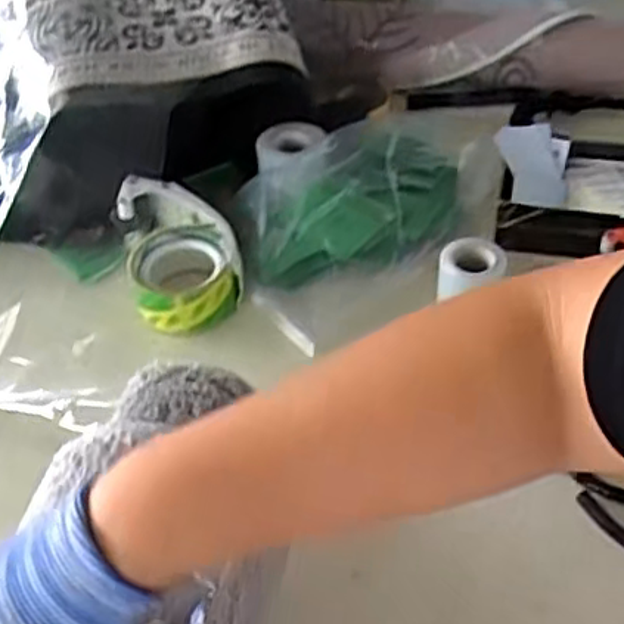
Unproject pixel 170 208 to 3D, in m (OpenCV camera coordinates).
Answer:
(-0.123, -0.090, 0.741)

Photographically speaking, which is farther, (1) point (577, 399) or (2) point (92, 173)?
(2) point (92, 173)

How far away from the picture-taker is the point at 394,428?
1.140ft

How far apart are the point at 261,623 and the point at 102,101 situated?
431 mm

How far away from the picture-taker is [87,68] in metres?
0.714

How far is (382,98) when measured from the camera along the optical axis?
0.894 metres

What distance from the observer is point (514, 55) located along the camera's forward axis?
834 millimetres

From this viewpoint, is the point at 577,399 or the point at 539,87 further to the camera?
the point at 539,87

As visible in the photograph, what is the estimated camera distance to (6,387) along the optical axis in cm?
65.5

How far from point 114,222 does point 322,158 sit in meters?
0.189

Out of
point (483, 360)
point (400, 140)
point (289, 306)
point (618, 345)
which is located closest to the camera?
point (618, 345)

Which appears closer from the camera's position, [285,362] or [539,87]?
[285,362]

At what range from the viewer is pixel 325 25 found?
0.833 m

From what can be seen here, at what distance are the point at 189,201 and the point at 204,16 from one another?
0.539 feet

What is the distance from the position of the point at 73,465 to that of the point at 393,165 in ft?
1.422

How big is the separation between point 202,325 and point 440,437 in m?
0.364

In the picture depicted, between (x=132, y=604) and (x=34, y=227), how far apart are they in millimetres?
488

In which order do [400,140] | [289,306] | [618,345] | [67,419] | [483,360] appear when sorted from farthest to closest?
[400,140] → [289,306] → [67,419] → [483,360] → [618,345]

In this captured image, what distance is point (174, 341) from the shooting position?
0.706 meters

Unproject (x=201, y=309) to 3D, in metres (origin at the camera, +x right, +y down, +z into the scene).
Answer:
(-0.089, -0.002, 0.683)

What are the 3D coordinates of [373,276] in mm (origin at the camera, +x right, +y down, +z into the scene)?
(53, -30, 715)

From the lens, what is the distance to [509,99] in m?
0.862

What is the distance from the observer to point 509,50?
835mm
